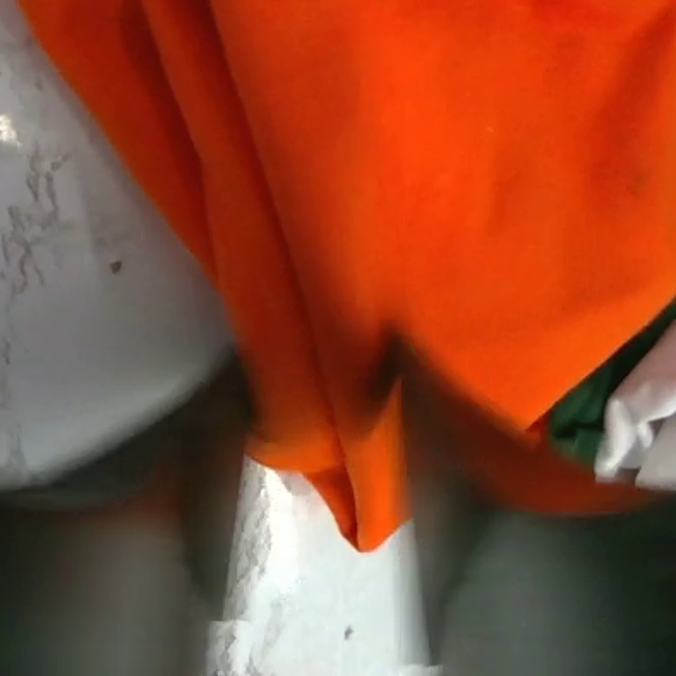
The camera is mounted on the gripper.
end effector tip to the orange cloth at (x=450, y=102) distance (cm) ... 6.0
